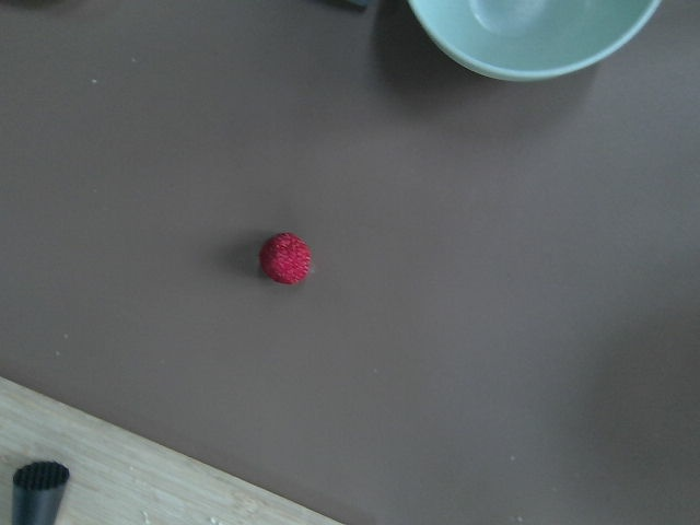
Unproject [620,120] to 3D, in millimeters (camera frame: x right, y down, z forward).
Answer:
(158, -82, 296)

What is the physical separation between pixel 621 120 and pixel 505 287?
118 mm

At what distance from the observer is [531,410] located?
12.24 inches

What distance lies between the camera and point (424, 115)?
311 millimetres

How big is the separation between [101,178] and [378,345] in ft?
0.711

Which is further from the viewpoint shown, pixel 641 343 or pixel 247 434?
pixel 247 434

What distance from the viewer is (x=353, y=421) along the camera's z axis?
326 millimetres

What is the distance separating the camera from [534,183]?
304 mm

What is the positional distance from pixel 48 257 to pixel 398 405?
258mm

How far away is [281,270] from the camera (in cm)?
30.7

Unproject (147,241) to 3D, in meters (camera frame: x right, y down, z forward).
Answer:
(-0.137, -0.013, 0.339)

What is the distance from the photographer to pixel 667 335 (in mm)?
298

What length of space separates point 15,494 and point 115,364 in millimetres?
101

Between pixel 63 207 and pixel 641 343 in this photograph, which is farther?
pixel 63 207

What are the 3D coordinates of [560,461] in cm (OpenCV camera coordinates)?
(12.8, 12.3, 31.0)

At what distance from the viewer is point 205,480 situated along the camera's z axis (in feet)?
1.113

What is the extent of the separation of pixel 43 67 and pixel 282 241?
0.207m

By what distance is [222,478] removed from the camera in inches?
13.30

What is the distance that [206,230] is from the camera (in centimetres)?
33.3

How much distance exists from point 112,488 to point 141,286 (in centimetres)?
14.3

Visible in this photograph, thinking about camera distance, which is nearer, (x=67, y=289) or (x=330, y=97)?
(x=330, y=97)
